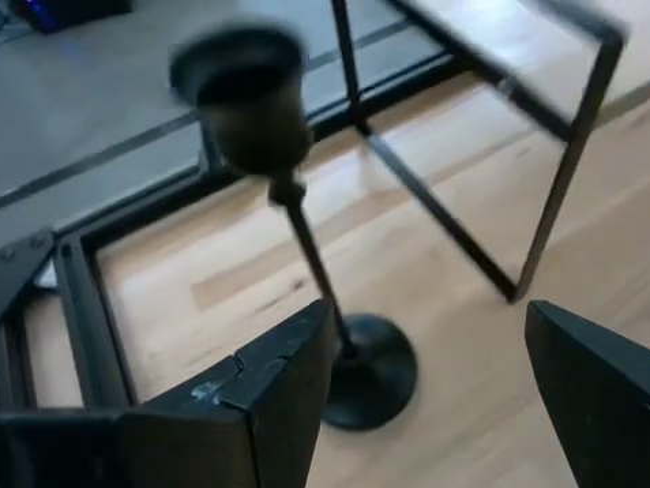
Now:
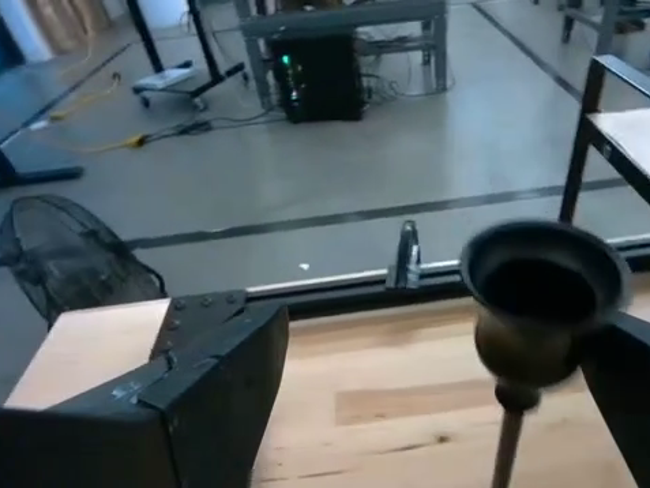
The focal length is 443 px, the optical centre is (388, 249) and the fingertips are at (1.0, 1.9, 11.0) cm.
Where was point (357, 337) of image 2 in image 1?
[194, 230]
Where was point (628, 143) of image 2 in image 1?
out of view
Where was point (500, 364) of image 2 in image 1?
[252, 158]
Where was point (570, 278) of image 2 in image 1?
[269, 70]
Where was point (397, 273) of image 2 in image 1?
[207, 155]
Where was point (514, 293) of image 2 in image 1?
[230, 95]
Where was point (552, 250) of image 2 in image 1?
[244, 50]
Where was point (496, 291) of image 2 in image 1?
[213, 96]
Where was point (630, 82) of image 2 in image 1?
out of view
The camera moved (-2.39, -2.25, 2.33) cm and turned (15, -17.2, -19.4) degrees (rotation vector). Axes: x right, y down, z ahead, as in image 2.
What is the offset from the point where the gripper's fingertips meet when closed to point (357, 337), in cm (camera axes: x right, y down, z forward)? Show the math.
Same point in image 1: (194, 230)
Lens distortion: small
Without the rotation = (194, 230) rotated by (-15, 17.2, 19.4) degrees = (332, 305)
Shift in y = 305 − 337 = -32 px
Pixels from centre = 305 − 249 = 56 px
Depth = (focal length × move down − pixels from centre × move ahead) ÷ shift = (443 × (-2.25) − 56 × 2.33) ÷ (-32) = (-996.75 − 130.48) ÷ (-32) = -1127.23 ÷ (-32) = 35.2 cm
Right of the camera = (x − centre x) × depth ÷ focal length = (357 − 388) × 35.2 ÷ 443 = -2.5 cm
Down from the camera = (y − centre y) × depth ÷ focal length = (337 − 249) × 35.2 ÷ 443 = 7.0 cm
Offset = (right, down, depth) − fingertips = (-2.5, 7.0, 35.2) − (1.0, 1.9, 11.0) = (-3.5, 5.1, 24.2) cm
Between the fingers? no
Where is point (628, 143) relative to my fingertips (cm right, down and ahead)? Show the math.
Same point in image 1: out of view, so can't triangulate
Estimated depth ≈ 24.3 cm
Right of the camera ≈ 13.3 cm
Down from the camera ≈ -5.9 cm
Offset = (right, down, depth) − fingertips = (13.3, -5.9, 24.3) − (1.0, 1.9, 11.0) = (12.3, -7.8, 13.3) cm
Between the fingers? no
